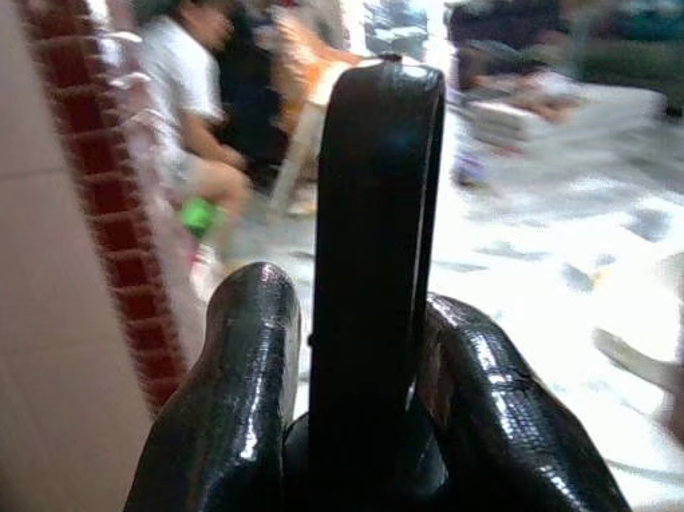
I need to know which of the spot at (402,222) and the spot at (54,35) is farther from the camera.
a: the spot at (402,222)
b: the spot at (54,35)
b

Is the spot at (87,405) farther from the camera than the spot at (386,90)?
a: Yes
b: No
a

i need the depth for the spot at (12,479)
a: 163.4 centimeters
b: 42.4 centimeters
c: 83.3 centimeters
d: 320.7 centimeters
c

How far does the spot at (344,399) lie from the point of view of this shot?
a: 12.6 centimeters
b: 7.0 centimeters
b

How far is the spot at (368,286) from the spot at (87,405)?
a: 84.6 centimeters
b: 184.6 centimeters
a

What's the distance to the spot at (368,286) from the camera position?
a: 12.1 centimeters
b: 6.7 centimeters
b

